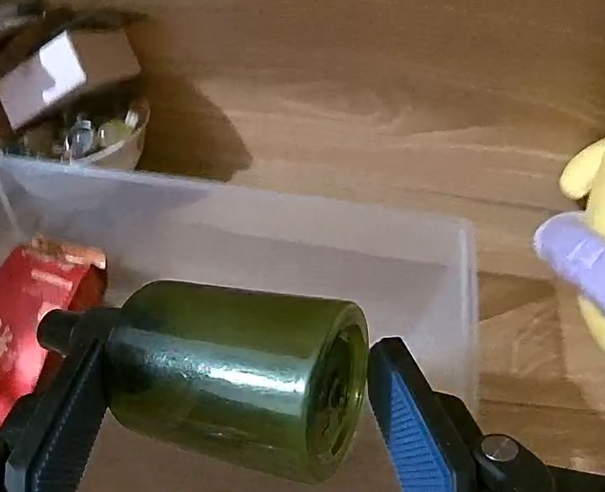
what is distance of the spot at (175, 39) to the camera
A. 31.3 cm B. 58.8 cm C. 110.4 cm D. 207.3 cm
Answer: A. 31.3 cm
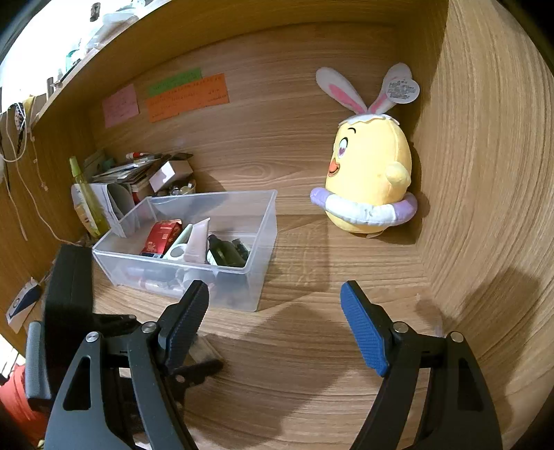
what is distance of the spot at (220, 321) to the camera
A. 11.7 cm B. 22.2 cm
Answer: B. 22.2 cm
